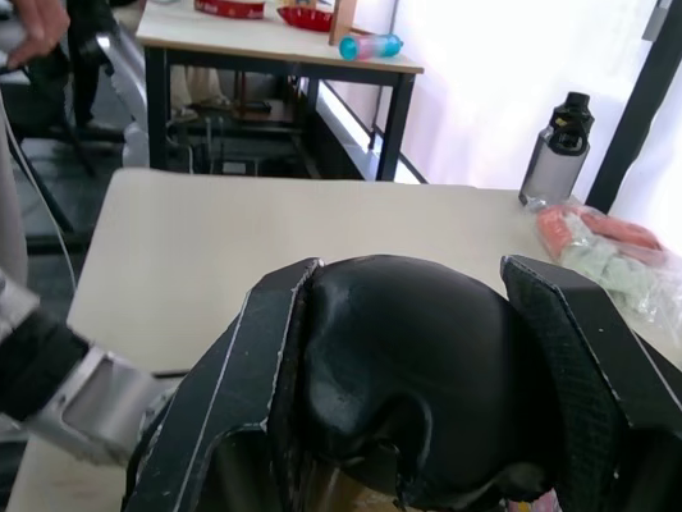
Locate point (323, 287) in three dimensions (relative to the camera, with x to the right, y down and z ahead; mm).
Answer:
(-3, 5, 81)

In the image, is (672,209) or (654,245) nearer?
(654,245)

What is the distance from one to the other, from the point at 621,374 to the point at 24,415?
1.087 ft

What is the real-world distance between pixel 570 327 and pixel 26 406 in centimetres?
32.1

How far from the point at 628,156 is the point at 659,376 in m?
1.015

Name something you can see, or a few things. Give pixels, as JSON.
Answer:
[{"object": "person", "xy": [37, 5]}]

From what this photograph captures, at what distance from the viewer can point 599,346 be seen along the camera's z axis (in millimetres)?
63

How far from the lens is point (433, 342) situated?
0.225 ft

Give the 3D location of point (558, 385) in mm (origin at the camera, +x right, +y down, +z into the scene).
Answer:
(31, 19, 70)

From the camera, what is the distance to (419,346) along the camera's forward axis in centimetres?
6.8

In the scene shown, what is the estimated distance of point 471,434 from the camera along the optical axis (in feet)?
0.204

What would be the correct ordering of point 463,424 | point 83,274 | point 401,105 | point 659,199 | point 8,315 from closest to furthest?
1. point 463,424
2. point 8,315
3. point 83,274
4. point 659,199
5. point 401,105

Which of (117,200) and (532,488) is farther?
(117,200)

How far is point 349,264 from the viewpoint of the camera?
82mm

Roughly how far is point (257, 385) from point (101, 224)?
66.0 cm

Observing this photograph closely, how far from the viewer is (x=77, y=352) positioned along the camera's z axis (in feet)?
1.039

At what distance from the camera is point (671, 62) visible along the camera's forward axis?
829 mm

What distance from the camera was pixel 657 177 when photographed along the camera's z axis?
2.881ft
